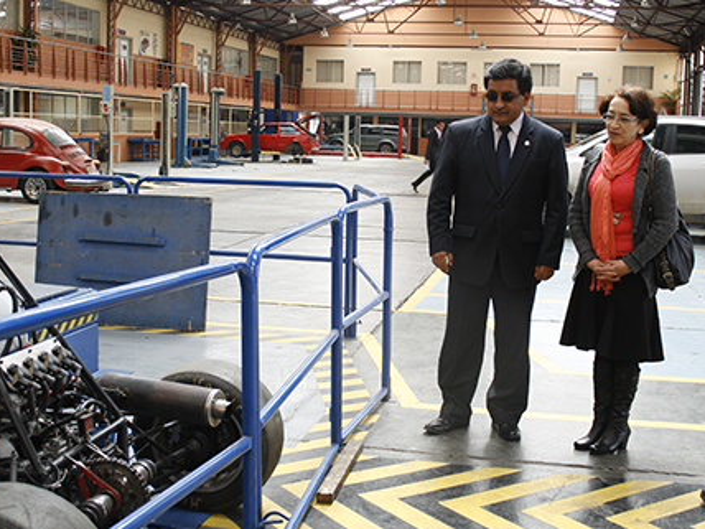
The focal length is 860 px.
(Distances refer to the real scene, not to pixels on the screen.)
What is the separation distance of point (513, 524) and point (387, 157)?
41.7 m

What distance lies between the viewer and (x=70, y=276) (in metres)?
6.96

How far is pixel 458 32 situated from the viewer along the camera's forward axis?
5055cm

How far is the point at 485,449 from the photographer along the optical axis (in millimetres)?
4355

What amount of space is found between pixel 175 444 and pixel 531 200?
2.12 metres

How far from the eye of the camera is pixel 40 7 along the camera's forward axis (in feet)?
99.7

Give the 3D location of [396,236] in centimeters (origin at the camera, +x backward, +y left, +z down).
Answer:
(-1312, -66, -42)

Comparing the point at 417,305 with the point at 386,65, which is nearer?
the point at 417,305

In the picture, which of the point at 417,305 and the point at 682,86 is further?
the point at 682,86

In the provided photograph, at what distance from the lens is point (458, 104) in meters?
50.4

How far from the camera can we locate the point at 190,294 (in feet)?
22.3

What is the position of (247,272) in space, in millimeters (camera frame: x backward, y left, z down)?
(-2692, 327, 26)

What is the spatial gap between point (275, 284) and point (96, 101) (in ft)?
88.0

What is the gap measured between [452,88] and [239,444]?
164 feet

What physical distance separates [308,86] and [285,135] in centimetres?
1646

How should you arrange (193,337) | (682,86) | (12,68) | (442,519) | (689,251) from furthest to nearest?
(682,86) > (12,68) > (193,337) > (689,251) > (442,519)

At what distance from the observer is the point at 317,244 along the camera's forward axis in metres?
11.9

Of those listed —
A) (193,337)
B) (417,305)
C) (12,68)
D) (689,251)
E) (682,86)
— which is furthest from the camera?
(682,86)

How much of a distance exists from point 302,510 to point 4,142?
1598 cm

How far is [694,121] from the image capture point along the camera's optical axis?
39.7ft

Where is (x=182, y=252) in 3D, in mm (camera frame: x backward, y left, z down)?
(-6733, 1337, -90)

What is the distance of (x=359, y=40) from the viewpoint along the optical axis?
51842 millimetres
